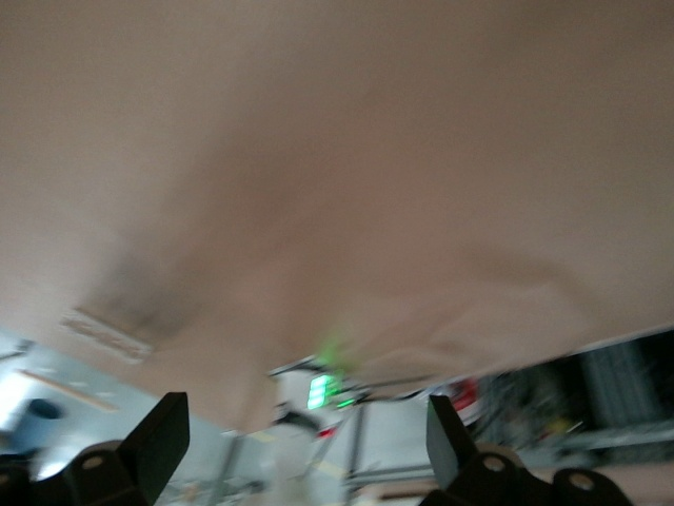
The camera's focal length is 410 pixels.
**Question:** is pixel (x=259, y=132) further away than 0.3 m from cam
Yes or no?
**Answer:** Yes.

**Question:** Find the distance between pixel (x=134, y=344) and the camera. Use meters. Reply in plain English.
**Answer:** Looks like 1.189 m.

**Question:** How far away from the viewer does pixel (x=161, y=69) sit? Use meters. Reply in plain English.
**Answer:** The depth is 0.546 m.

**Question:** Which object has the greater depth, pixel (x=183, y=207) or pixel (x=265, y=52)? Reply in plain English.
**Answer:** My answer is pixel (x=183, y=207).

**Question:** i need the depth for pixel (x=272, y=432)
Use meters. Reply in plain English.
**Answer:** 1.031 m or so.

